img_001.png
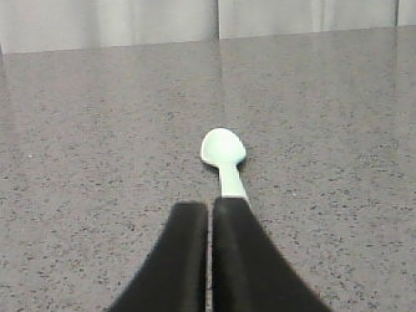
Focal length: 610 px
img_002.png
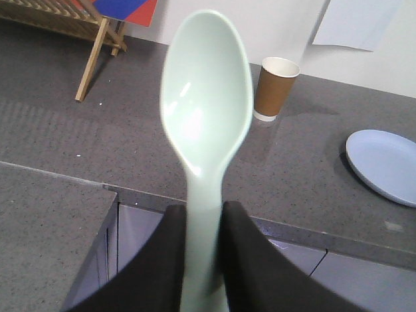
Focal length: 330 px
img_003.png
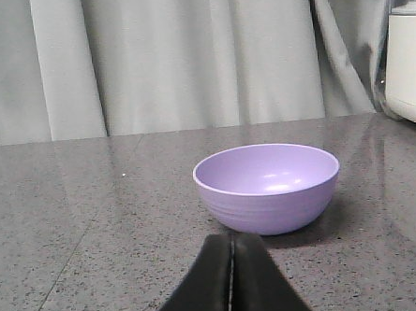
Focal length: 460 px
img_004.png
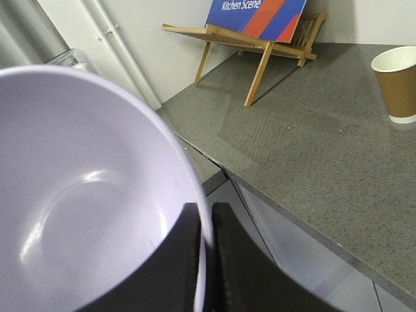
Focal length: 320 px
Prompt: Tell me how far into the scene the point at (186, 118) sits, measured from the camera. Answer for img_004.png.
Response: The camera is 113.7 centimetres from the point at (186, 118).

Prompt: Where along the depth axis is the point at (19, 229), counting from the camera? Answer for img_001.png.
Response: I'd say 38.4 centimetres.

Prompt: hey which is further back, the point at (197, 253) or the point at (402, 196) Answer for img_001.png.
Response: Probably the point at (402, 196).

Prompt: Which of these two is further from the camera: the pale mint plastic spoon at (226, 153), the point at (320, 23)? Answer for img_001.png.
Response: Farther: the point at (320, 23)

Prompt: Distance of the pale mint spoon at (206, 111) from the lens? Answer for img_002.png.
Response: Its depth is about 14.5 centimetres.

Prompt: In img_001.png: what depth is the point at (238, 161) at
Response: The point at (238, 161) sits about 43.4 centimetres away.

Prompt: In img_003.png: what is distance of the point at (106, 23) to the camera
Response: That's 77.2 centimetres.

